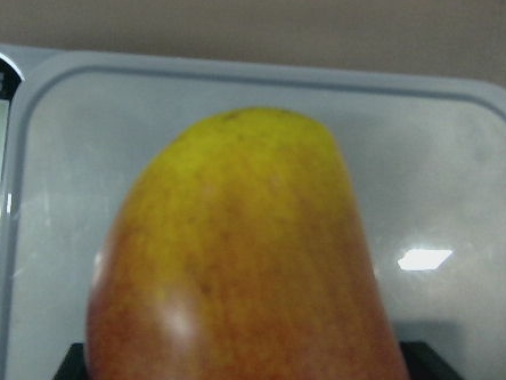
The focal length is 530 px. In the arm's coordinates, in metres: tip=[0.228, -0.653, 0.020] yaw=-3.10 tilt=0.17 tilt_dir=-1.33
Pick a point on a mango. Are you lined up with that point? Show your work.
Mango: pixel (238, 323)
Where the gripper would land: (243, 336)
Error right in the picture: about -0.002 m
Error up in the picture: about 0.024 m
Picture right, in the arm's axes = (cos(yaw), sin(yaw)) = (cos(-3.10), sin(-3.10)) = (-0.999, -0.042)
Picture up, in the arm's axes = (-sin(yaw), cos(yaw)) = (0.042, -0.999)
Move = error right * picture right + error up * picture up = -0.002 * (-0.999, -0.042) + 0.024 * (0.042, -0.999) = (0.003, -0.024) m
Goal = tip + move = (0.228, -0.653) + (0.003, -0.024) = (0.231, -0.677) m
Distance to move = sqrt(0.003^2 + (-0.024)^2) = 0.024 m
Lined up (within 0.02 m)? 0.024 >= 0.02, so no
